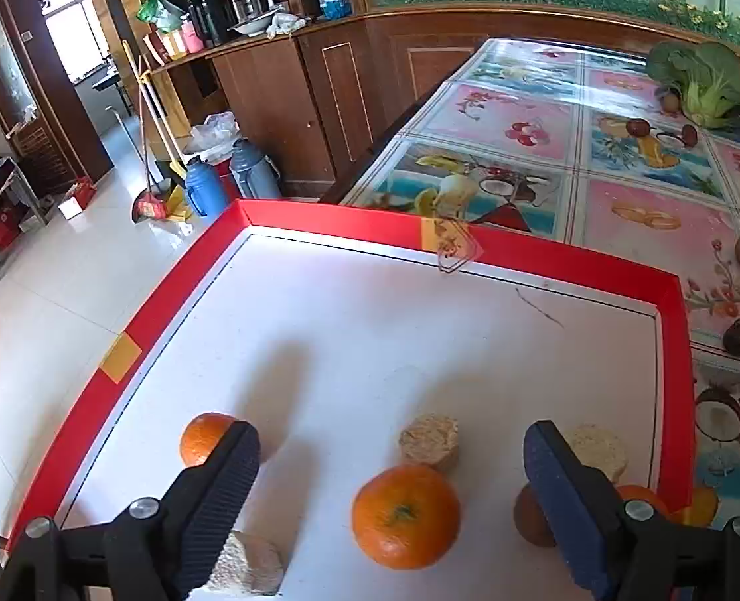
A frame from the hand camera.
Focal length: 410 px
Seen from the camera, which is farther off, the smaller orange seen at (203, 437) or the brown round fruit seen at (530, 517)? Looks like the smaller orange.
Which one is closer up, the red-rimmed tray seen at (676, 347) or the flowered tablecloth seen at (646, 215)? The nearer one is the red-rimmed tray.
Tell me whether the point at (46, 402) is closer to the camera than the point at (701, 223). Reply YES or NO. NO
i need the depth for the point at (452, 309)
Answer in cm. Approximately 19.6 centimeters.
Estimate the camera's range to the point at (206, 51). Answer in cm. Depth: 125.3 centimeters.
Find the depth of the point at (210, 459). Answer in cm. Looks like 8.7 centimeters.
